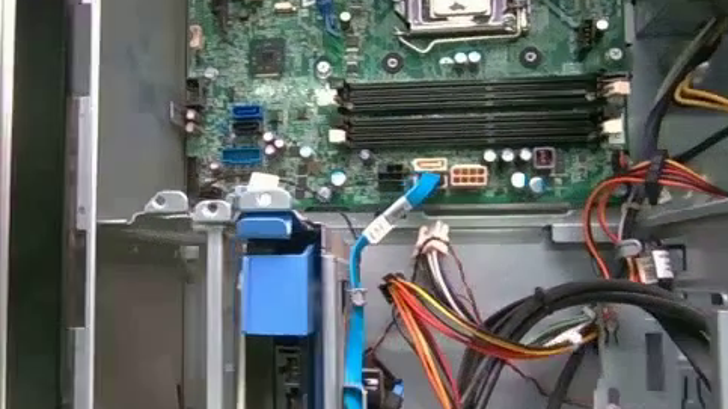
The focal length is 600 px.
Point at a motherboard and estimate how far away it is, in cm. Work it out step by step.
Position in the image: (395, 26)
Endpoints: (189, 41), (624, 41)
Span in the image = 624 - 189 = 435 px
Actual span ≈ 25.4 cm
Distance = focal length · actual span / span in the image = 600 · 25.4 / 435 = 35.0 cm
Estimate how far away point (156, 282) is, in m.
0.33
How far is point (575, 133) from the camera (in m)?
0.32
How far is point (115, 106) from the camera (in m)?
0.28
